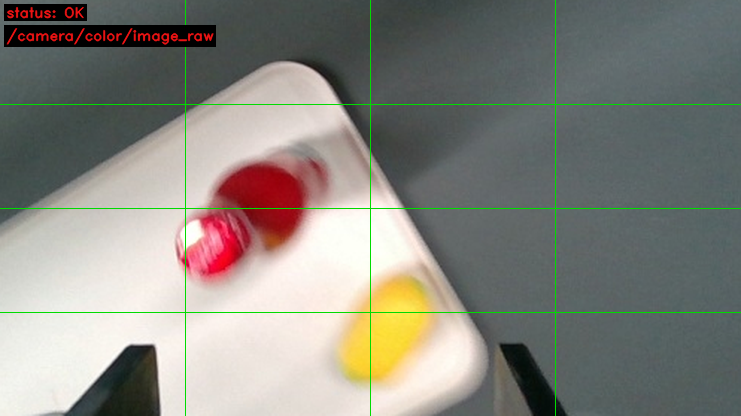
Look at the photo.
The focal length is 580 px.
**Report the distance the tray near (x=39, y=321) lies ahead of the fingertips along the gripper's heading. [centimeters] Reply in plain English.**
25.8 cm or so.

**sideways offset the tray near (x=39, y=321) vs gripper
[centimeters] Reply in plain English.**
22.9 cm to the left, more or less.

